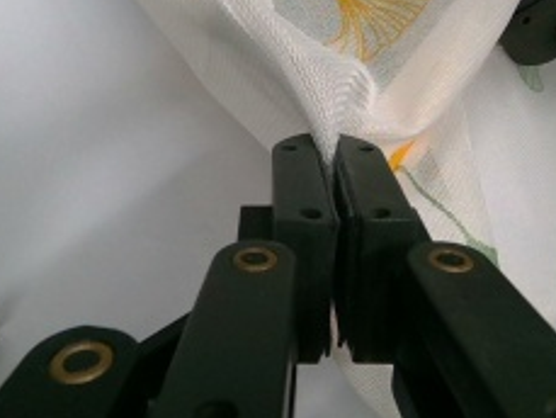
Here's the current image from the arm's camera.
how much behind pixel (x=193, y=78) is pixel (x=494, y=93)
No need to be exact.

Roughly 4 cm

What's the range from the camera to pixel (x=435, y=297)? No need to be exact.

Roughly 7 cm

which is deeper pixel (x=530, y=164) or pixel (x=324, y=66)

Pixel (x=530, y=164)

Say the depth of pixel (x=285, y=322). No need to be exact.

Roughly 6 cm

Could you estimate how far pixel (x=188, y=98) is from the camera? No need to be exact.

Roughly 17 cm

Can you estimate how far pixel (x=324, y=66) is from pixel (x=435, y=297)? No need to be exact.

Roughly 7 cm

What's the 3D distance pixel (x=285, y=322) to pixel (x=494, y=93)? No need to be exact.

Roughly 18 cm

